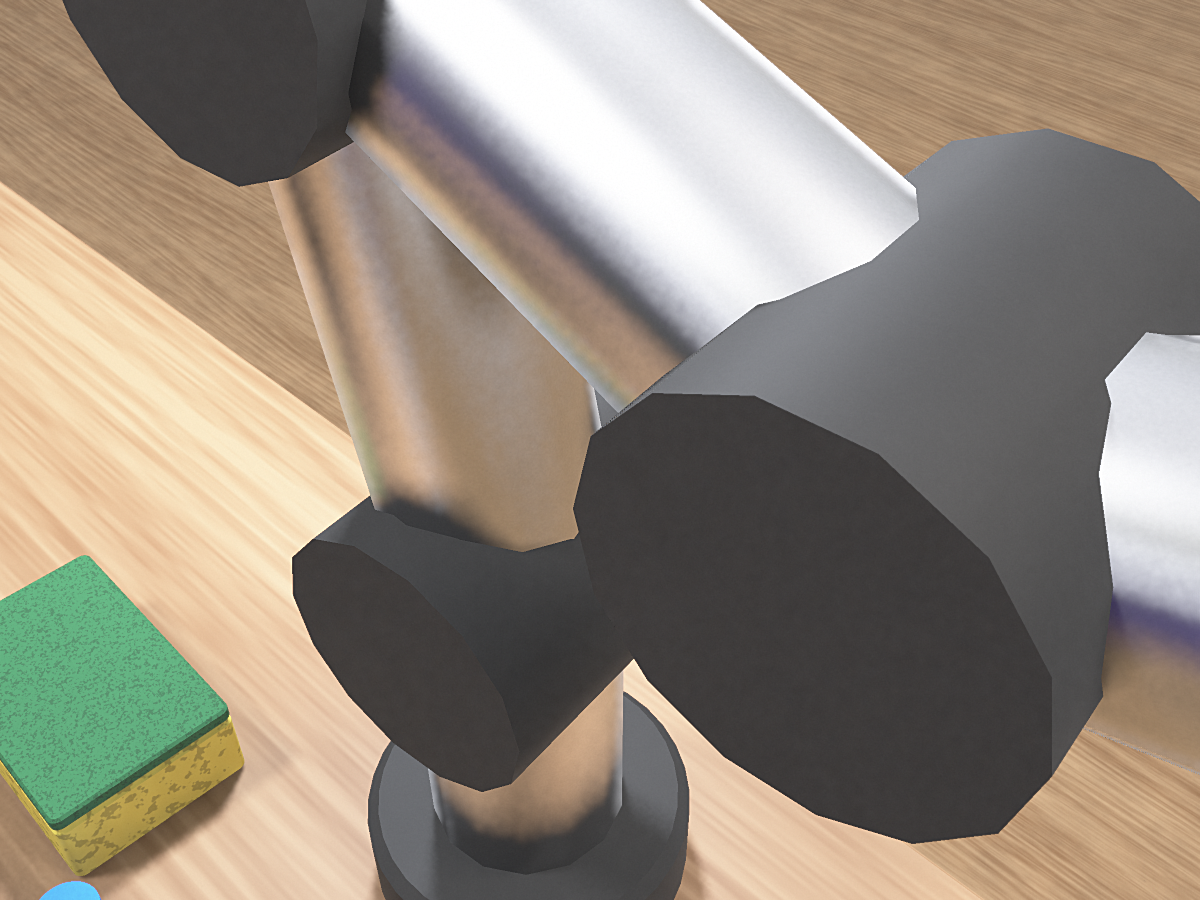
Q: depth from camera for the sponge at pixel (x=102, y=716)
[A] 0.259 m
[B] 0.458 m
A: [B] 0.458 m
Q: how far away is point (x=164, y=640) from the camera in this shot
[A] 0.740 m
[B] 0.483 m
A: [B] 0.483 m
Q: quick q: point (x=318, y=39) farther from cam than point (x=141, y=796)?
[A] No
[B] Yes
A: [A] No
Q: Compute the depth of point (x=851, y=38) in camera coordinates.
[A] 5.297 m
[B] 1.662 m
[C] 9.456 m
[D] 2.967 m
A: [D] 2.967 m
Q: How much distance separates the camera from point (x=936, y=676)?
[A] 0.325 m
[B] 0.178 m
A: [B] 0.178 m
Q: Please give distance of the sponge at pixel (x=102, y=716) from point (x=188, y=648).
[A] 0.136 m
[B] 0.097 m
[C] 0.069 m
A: [C] 0.069 m
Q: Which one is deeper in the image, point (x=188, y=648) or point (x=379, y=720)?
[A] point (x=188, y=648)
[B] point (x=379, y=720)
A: [A] point (x=188, y=648)
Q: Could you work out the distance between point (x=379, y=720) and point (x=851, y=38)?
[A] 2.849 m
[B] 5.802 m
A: [A] 2.849 m
